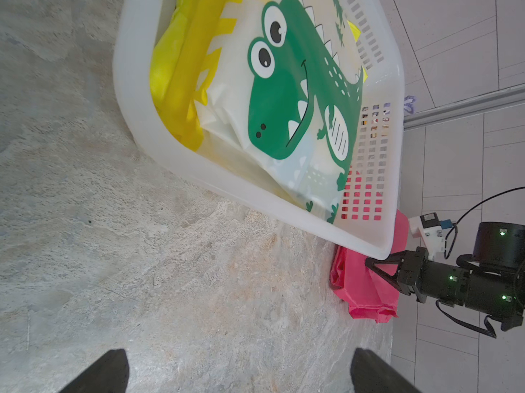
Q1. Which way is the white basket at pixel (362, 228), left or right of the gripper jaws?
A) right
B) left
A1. A

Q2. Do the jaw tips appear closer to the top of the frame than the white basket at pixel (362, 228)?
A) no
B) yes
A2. A

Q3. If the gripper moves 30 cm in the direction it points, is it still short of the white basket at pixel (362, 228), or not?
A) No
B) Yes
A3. A

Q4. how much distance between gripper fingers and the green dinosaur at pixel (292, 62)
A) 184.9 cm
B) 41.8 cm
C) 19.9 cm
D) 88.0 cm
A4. C

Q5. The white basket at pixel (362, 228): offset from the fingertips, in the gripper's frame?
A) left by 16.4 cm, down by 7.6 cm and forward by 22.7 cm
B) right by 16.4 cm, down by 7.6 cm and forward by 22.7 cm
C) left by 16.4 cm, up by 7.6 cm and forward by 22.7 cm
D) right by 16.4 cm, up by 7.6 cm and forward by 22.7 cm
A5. B

